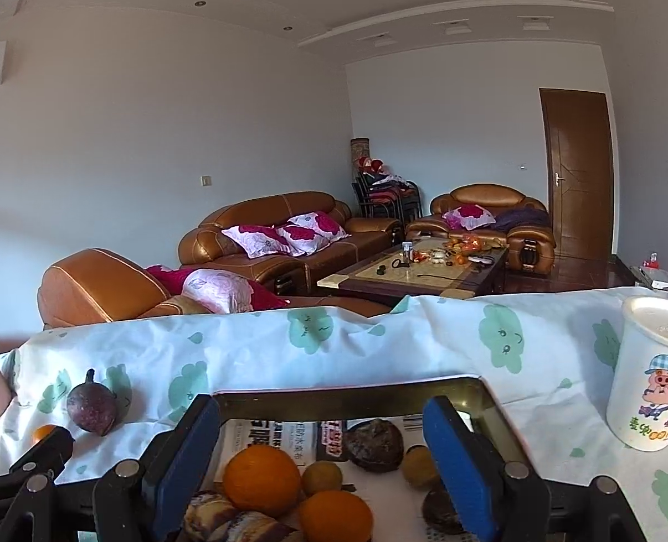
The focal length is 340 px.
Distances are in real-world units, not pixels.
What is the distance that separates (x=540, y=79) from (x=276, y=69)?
317.1cm

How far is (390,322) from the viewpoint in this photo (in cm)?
28.6

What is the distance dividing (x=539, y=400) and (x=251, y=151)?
3329 millimetres

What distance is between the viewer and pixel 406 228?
358.7 cm

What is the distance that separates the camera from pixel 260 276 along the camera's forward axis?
202.6 centimetres

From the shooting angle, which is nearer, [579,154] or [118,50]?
[118,50]

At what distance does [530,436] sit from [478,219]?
11.006ft

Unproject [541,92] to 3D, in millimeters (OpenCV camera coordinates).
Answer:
(2542, -2284, 3200)

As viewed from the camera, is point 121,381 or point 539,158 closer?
point 121,381

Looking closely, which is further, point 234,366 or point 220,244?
point 220,244

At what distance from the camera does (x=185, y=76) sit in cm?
244.6

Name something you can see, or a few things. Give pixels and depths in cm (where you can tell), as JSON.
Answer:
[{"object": "tin box", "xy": [354, 392], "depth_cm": 22.4}, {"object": "cartoon mug", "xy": [663, 376]}]

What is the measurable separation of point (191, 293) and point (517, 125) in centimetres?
406.9

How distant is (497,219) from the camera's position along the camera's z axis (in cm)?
322.1

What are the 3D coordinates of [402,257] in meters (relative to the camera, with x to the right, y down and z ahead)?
(0.423, -0.088, 2.085)

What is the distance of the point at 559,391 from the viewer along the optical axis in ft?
0.776

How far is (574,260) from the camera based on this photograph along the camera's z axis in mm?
3450

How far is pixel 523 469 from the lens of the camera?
0.068 metres
